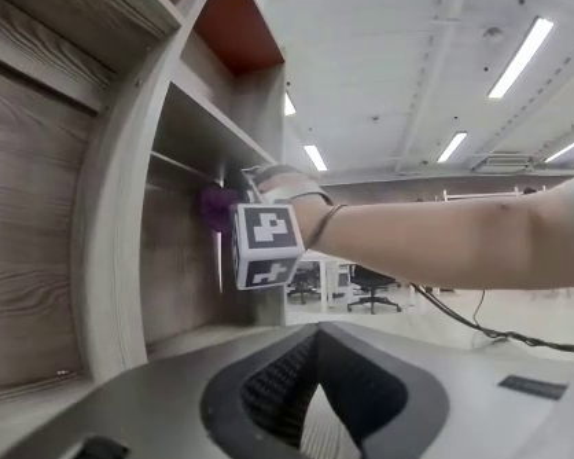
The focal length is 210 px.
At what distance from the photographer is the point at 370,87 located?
8.037 ft

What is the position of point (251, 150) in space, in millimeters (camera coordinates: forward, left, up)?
(295, 54, 118)

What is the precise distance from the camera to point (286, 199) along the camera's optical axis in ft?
0.844

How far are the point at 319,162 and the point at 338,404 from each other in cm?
496.2

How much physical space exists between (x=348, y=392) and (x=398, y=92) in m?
3.606

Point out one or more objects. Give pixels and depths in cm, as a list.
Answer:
- cloth (217, 206): 32.5 cm

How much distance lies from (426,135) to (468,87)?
57.22 inches

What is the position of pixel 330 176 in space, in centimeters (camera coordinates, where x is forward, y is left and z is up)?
(498.5, -107.9, 133.4)

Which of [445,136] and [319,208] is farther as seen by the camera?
[445,136]

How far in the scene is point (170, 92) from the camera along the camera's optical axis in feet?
0.524

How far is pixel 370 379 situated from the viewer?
6.5 cm

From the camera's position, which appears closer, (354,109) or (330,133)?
(354,109)

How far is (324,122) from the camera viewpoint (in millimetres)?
3335

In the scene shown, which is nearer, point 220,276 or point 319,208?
point 319,208

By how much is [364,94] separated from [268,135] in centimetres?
311.2

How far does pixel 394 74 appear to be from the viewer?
84.67 inches

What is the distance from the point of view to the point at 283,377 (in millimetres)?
76

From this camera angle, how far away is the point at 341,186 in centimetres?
503.6
